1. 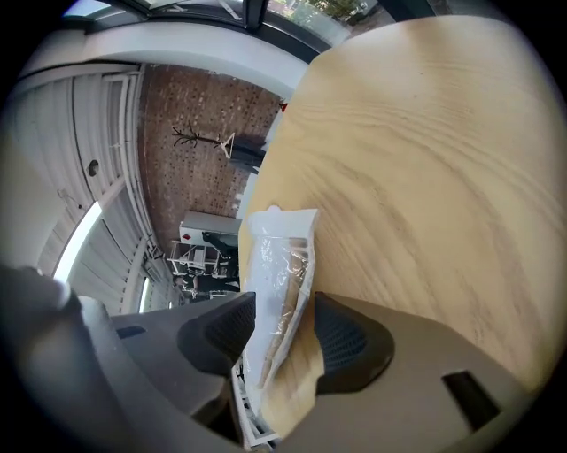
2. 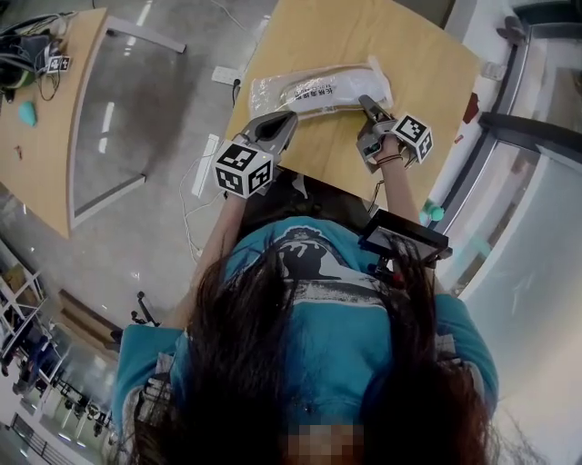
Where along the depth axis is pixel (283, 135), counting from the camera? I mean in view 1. 9.7 in
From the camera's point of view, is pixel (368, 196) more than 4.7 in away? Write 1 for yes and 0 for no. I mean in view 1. 0
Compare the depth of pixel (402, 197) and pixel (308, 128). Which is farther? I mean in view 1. pixel (308, 128)
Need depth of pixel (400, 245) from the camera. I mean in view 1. 2.5 in
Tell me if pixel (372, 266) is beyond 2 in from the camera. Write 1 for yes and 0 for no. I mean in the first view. 1
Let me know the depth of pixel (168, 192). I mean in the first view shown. 87.4 in
